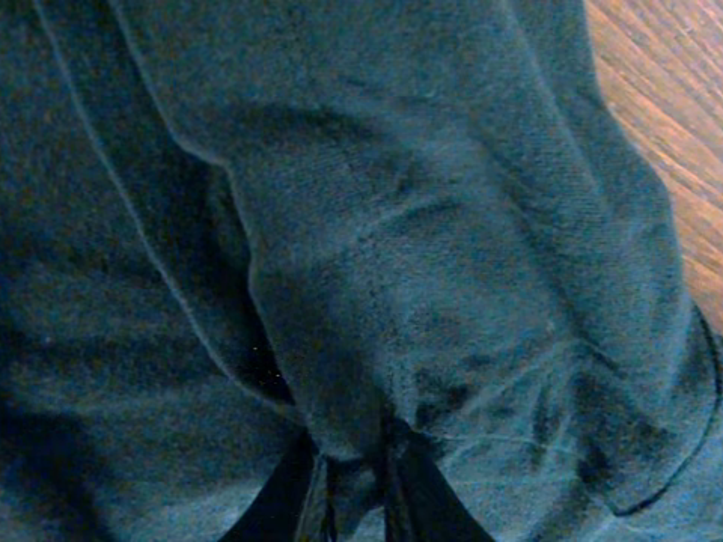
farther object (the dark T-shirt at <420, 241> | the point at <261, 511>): The dark T-shirt at <420, 241>
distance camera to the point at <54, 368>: 7.9 cm
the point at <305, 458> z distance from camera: 7.6 cm
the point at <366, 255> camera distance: 9.2 cm
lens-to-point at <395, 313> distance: 9.6 cm
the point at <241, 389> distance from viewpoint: 8.9 cm
